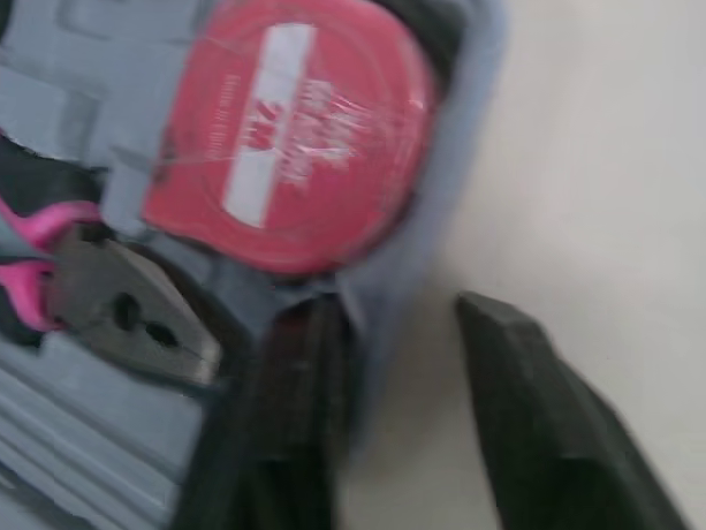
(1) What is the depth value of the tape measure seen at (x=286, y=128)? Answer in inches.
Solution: 3.7 in.
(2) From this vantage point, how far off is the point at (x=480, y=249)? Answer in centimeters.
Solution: 9.7 cm.
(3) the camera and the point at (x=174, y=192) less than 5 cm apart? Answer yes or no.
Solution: No.
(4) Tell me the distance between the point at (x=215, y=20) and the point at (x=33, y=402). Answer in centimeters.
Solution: 10.9 cm.
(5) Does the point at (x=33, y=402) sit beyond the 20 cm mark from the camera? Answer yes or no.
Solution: No.
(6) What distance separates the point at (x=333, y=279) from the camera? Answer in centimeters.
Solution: 9.7 cm.
